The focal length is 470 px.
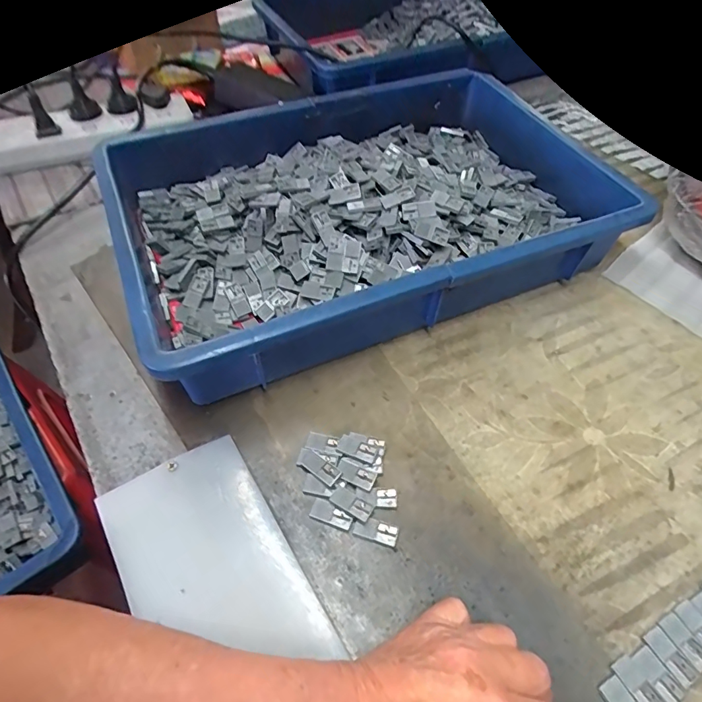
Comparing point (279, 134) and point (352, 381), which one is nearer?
point (352, 381)

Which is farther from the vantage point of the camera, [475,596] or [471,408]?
[471,408]

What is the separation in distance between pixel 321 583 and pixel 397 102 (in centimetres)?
49.8

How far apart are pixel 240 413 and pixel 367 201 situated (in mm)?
208

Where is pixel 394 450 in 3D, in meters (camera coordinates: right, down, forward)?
(0.033, 0.074, 0.347)

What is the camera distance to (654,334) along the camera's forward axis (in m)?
0.418

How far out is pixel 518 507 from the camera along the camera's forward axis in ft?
1.058

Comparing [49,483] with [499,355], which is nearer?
[499,355]

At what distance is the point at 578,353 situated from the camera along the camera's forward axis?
0.405 meters

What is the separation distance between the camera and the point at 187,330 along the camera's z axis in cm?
37.9

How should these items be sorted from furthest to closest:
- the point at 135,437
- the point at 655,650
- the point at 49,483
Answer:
1. the point at 49,483
2. the point at 135,437
3. the point at 655,650

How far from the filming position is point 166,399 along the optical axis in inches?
14.69

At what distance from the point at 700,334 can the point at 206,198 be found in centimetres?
46.4

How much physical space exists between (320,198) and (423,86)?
0.780ft

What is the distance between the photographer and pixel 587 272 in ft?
1.530

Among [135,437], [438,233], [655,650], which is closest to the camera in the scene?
[655,650]

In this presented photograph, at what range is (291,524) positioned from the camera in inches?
12.31

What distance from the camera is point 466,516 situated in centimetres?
31.9

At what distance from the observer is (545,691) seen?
230mm

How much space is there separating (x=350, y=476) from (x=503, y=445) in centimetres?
11.9

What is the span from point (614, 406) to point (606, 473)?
0.061m

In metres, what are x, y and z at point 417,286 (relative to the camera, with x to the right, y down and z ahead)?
(0.049, -0.047, 0.341)

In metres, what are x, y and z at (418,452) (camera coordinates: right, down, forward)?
(0.051, 0.076, 0.348)
